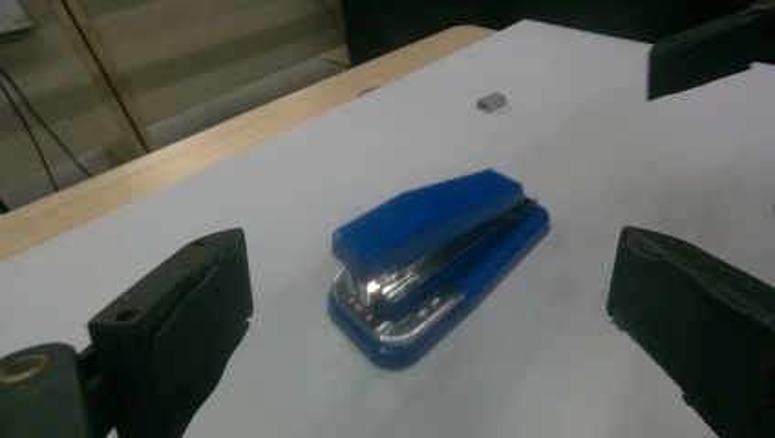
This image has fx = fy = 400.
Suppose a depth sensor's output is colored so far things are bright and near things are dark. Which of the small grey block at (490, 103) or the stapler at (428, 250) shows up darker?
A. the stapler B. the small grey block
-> A
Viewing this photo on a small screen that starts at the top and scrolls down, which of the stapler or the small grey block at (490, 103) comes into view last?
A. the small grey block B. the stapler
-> B
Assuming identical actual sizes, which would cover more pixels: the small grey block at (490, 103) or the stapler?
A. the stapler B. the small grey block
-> A
